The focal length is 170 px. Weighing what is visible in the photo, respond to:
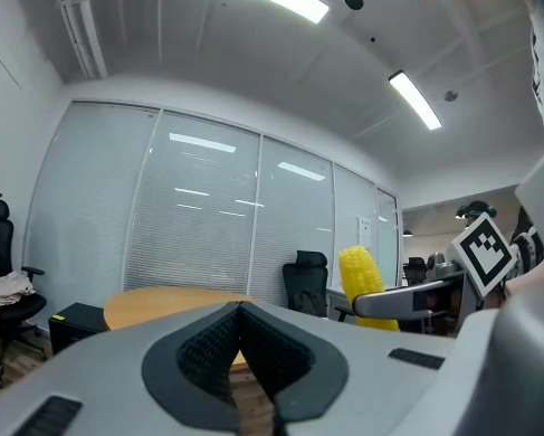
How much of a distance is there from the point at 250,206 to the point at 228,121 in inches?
37.57

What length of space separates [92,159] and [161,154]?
670 millimetres

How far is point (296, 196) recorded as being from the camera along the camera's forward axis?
74.33 inches

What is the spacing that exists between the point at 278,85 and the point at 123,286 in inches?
118.55

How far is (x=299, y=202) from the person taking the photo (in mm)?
1896

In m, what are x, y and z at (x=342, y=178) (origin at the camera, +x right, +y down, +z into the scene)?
(1.001, -0.555, 2.345)

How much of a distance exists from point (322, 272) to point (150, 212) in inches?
68.65

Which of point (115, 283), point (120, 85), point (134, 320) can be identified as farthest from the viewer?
point (120, 85)

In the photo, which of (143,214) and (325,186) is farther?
(325,186)

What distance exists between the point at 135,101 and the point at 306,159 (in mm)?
2040

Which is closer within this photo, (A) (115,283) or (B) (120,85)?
(A) (115,283)

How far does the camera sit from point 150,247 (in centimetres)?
113.2

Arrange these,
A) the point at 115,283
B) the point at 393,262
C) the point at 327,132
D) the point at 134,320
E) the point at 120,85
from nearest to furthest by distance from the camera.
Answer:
the point at 134,320 < the point at 115,283 < the point at 120,85 < the point at 327,132 < the point at 393,262

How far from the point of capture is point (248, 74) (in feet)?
6.174

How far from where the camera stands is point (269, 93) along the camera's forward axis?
1988mm

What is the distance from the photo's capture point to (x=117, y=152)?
3.500ft

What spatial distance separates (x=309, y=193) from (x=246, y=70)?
1.881 m

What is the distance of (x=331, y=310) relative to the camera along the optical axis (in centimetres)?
185.4

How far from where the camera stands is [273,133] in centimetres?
189.0

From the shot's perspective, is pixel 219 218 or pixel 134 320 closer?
pixel 134 320

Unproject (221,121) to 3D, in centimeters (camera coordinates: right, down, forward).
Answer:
(-49.5, -102.6, 157.8)

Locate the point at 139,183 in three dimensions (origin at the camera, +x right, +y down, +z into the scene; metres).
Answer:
(-1.108, -0.302, 1.137)

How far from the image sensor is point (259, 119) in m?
1.838
